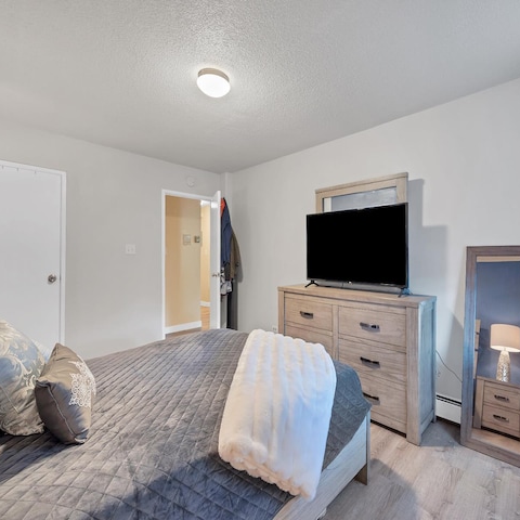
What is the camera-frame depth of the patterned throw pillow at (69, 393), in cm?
91.7
